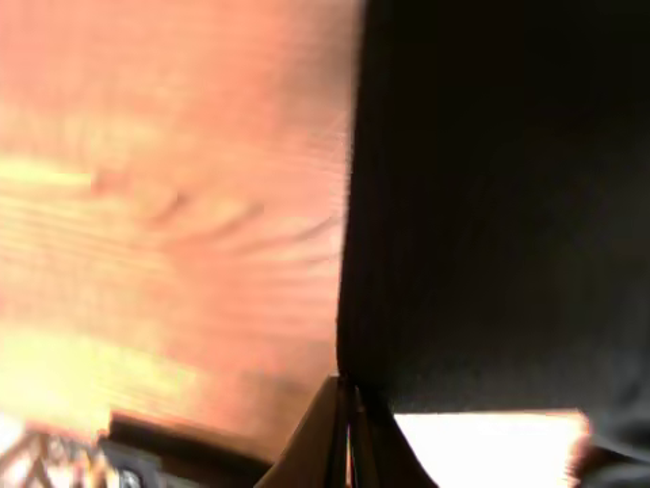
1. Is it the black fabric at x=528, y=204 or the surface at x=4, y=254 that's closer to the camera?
The black fabric at x=528, y=204.
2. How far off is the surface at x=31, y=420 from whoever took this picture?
37.7 centimetres.
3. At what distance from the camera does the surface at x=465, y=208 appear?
14.7 centimetres.
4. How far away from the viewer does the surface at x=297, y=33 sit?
13.1 centimetres.
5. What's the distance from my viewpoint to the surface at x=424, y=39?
12.1 centimetres.
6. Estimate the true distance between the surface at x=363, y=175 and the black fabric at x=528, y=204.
5.5 centimetres.
